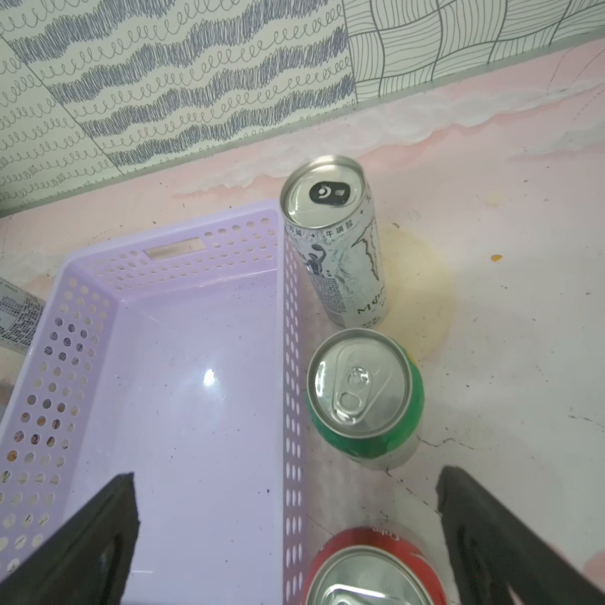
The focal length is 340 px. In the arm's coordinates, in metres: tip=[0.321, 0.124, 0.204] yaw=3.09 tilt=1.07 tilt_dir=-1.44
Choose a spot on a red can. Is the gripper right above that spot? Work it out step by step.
Red can: at (373, 565)
Where the gripper would land: (367, 517)
Gap right in the picture ≈ 0.013 m
Gap up in the picture ≈ -0.020 m
Picture right, in the arm's axes = (cos(yaw), sin(yaw)) = (cos(3.09), sin(3.09)) = (-0.999, 0.052)
Picture up, in the arm's axes = (-sin(yaw), cos(yaw)) = (-0.052, -0.999)
Move = gap right × picture right + gap up × picture up = 0.013 × (-0.999, 0.052) + (-0.020) × (-0.052, -0.999) = (-0.012, 0.021) m
Goal = tip + move = (0.321, 0.124) + (-0.012, 0.021) = (0.309, 0.145) m
Distance to move = √((-0.012)² + 0.021²) = 0.024 m
Lined up (within 0.02 m)? 0.024 ≥ 0.02, so no
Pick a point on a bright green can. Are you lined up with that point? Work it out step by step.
Bright green can: at (363, 398)
Where the gripper would land: (367, 517)
Gap right in the picture ≈ 0.017 m
Gap up in the picture ≈ 0.045 m
Picture right, in the arm's axes = (cos(yaw), sin(yaw)) = (cos(3.09), sin(3.09)) = (-0.999, 0.052)
Picture up, in the arm's axes = (-sin(yaw), cos(yaw)) = (-0.052, -0.999)
Move = gap right × picture right + gap up × picture up = 0.017 × (-0.999, 0.052) + 0.045 × (-0.052, -0.999) = (-0.019, -0.044) m
Goal = tip + move = (0.321, 0.124) + (-0.019, -0.044) = (0.302, 0.080) m
Distance to move = √((-0.019)² + (-0.044)²) = 0.048 m
Lined up (within 0.02 m)? 0.048 ≥ 0.02, so no
